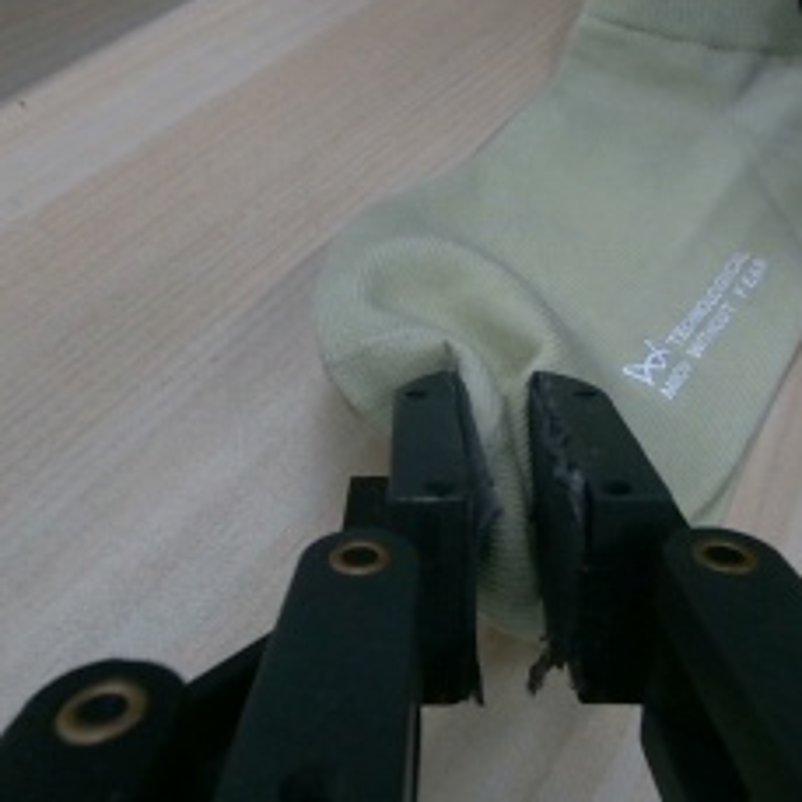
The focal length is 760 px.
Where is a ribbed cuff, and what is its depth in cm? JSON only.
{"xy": [716, 8], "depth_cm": 18.7}
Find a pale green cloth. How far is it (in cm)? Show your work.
Position in the image: (611, 257)
Opposite edges: (487, 147), (762, 418)
Span in pixels = sqrt((762 - 487)^2 + (418 - 147)^2) = 386 px
True span: about 8.2 cm
Depth = focal length * true span / span in pixels = 760 * 8.2 / 386 = 16.1 cm
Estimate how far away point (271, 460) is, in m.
0.129
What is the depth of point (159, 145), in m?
0.160
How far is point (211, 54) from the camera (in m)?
0.176
